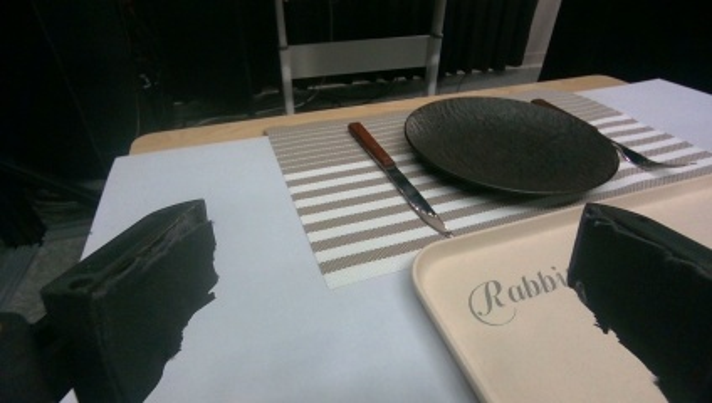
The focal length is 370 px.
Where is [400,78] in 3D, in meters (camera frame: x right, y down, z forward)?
(0.288, -0.806, 2.365)

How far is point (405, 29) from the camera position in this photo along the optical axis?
2123mm

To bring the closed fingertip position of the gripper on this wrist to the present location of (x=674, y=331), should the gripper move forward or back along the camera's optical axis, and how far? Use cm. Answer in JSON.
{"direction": "back", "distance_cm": 4.8}

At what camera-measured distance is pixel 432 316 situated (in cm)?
21.7

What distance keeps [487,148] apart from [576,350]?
228 mm

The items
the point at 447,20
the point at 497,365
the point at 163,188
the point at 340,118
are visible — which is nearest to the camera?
the point at 497,365

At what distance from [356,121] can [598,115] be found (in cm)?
32.2

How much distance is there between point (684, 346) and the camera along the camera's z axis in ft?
0.205

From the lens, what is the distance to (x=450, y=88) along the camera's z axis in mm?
2279

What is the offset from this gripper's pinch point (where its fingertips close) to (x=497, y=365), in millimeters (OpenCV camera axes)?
(68, 88, 88)

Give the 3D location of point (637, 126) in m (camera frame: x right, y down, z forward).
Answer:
(0.350, -0.094, 0.450)

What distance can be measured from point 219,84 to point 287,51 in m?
0.367

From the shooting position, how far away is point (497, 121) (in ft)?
1.407

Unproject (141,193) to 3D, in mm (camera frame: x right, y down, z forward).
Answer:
(-195, -8, 331)

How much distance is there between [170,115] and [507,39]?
2.143 metres

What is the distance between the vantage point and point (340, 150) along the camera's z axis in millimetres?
396

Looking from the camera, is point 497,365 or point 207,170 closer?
point 497,365

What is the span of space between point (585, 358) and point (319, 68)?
1720 millimetres

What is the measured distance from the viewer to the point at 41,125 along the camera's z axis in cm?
108.4

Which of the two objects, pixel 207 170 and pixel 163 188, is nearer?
pixel 163 188

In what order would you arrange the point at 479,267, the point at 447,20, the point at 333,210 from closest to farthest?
1. the point at 479,267
2. the point at 333,210
3. the point at 447,20

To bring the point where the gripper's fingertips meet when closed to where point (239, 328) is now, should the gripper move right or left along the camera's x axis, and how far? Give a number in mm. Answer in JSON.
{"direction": "left", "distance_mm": 81}

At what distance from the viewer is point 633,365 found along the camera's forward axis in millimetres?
201

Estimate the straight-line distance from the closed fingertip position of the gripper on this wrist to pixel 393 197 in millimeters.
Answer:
217

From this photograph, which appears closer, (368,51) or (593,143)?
(593,143)

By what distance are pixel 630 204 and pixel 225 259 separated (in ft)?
1.108

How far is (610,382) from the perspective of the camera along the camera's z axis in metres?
0.193
